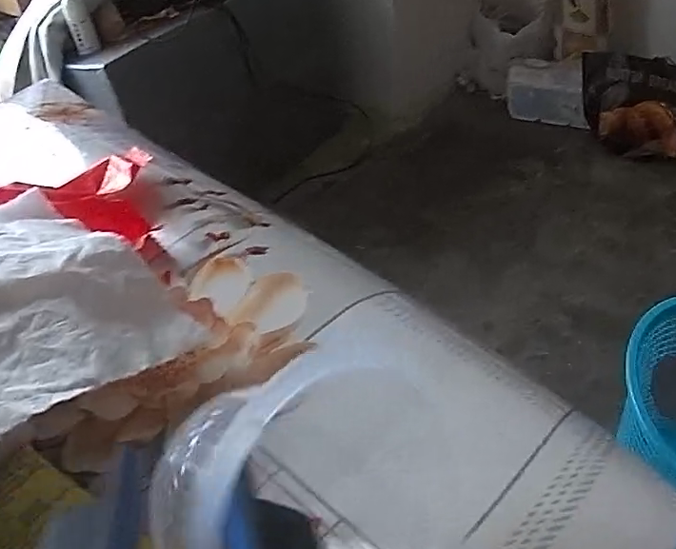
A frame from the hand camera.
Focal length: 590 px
Prompt: Which is nearer to the camera, would you say: pixel <40, 462> or pixel <596, 201>?
Response: pixel <40, 462>

Prompt: Determine whether pixel <202, 10> is positioned at a distance of less than 60cm from the camera.
Response: No.

Prompt: How far from the camera would you say pixel <159, 155> is in centimeters?
Response: 38.7

Prompt: How much distance lies between pixel <202, 10> and pixel <159, 155>, point to point in centimeters?
Response: 64.4

Prompt: Checking: how far is pixel <36, 164> from my camera right now in centimeters?
Response: 38.6

Prompt: Please tell me the depth of pixel <254, 72> as seen from the camera. Use centimeters.
Response: 104.1

Prompt: Depth estimate for pixel <544, 495>, please. Use centimeters.
Response: 17.4

